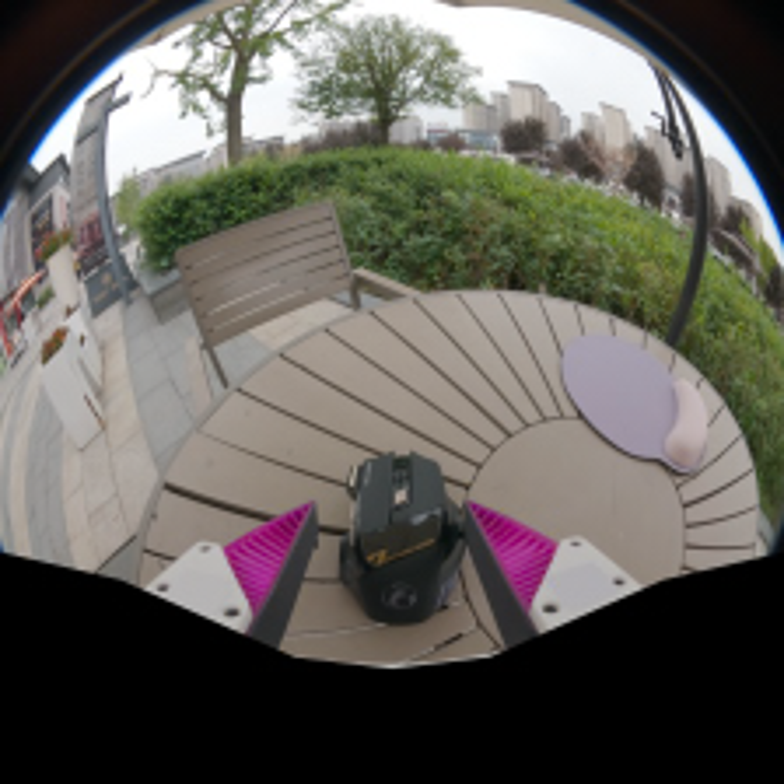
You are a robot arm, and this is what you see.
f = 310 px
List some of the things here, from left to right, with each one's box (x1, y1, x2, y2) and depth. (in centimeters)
wooden chair: [175, 203, 416, 388], 74.2 cm
purple mouse pad: [564, 336, 704, 472], 30.2 cm

